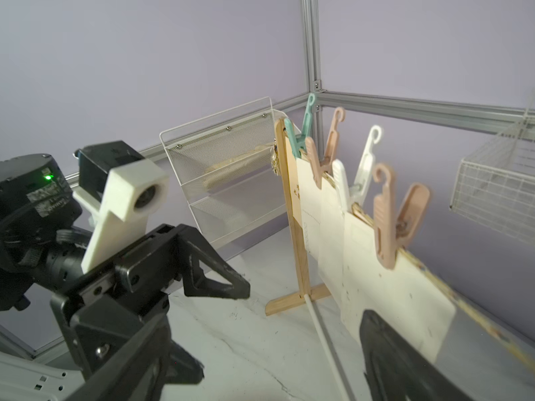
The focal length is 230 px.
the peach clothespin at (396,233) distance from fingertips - 10.9 cm.
